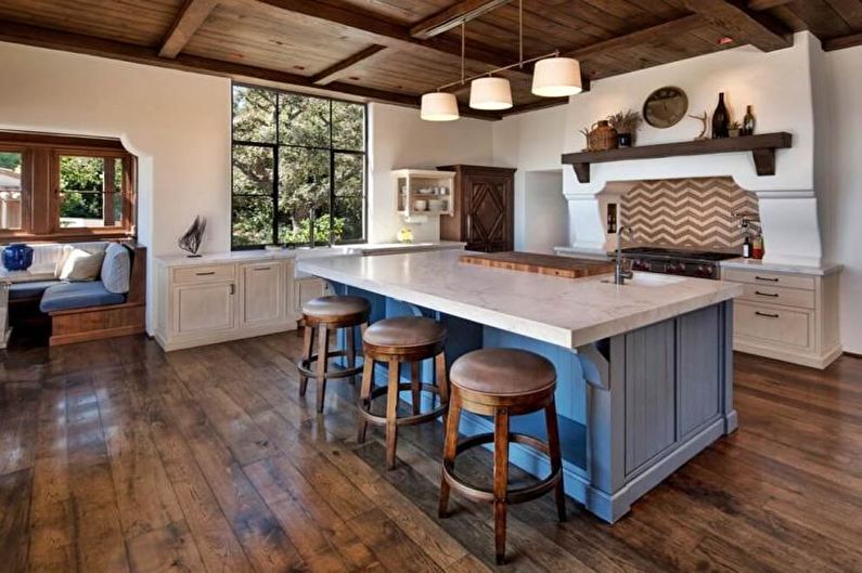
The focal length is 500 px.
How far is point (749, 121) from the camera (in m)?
4.336
